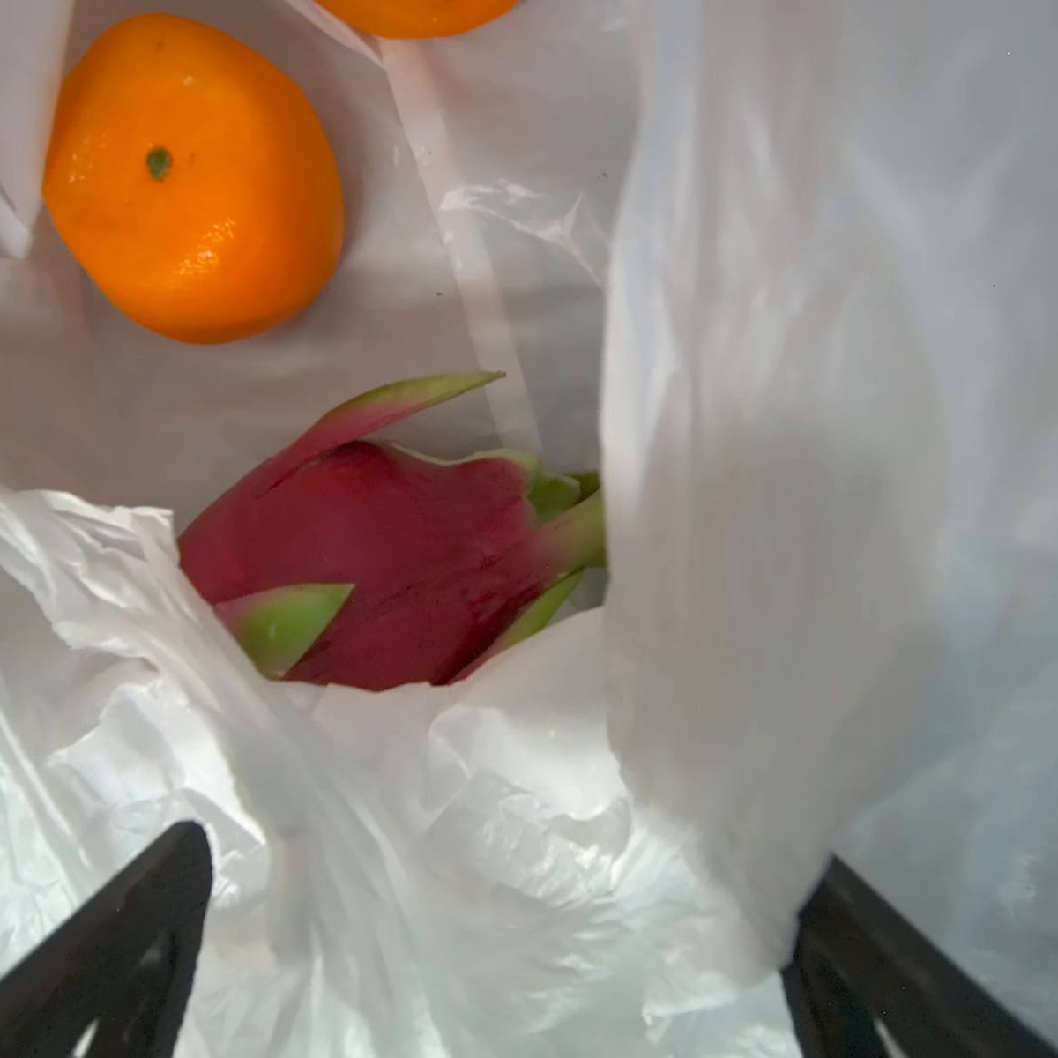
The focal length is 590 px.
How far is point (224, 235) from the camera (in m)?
0.15
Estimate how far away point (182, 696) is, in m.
0.11
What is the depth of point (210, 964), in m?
0.11
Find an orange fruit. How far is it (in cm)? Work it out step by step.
Pixel: (195, 200)
Edge pixels: (82, 267), (302, 93)
Apparent span = sqrt((302 - 82)^2 + (267 - 93)^2) = 280 px
Real span: about 7.2 cm
Depth = focal length * real span / apparent span = 590 * 7.2 / 280 = 15.2 cm
